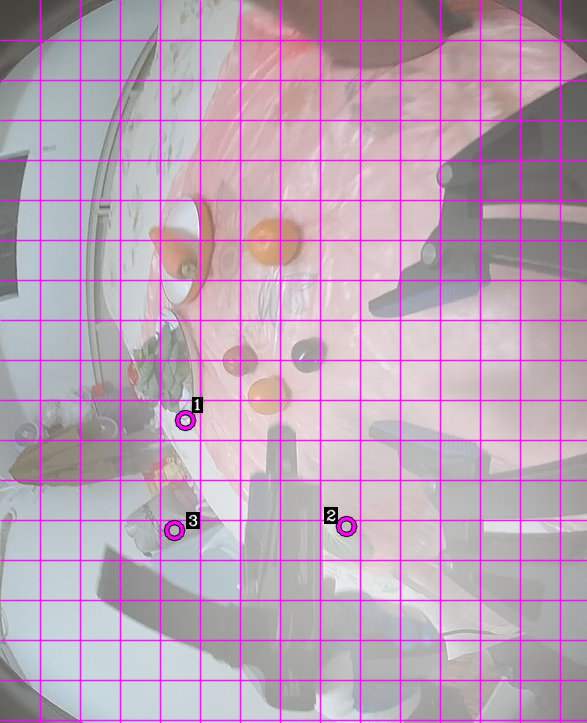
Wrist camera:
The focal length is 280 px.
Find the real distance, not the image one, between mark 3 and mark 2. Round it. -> 135 centimeters
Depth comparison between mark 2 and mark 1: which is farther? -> mark 1
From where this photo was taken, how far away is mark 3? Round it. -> 117 centimeters
